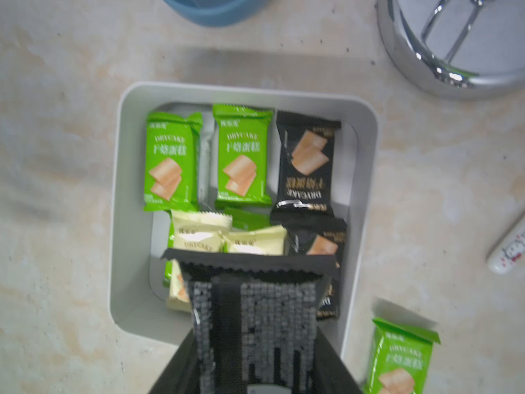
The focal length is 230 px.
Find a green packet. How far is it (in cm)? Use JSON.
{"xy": [402, 342], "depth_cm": 19.3}
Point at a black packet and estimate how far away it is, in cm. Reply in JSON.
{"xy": [305, 132], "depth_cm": 18.9}
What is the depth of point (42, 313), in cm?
26.6
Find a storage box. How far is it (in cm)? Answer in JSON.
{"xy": [141, 315], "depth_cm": 20.8}
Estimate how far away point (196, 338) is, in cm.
7.0
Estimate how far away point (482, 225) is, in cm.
19.1
